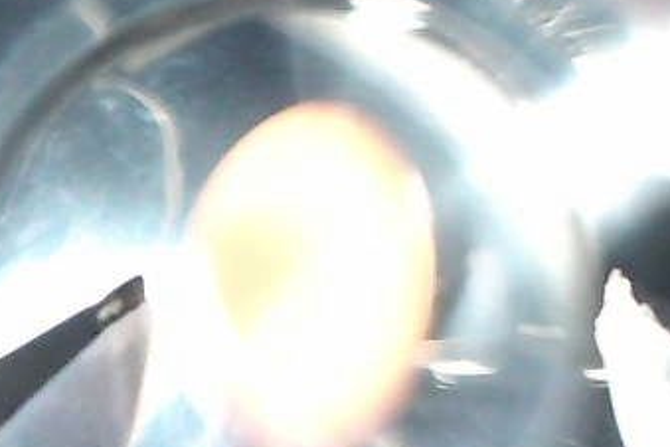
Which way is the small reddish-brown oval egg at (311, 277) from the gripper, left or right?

left

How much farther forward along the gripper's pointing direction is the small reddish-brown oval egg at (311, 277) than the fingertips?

5.9 cm

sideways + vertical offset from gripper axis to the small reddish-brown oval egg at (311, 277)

1.6 cm left, then 3.2 cm down

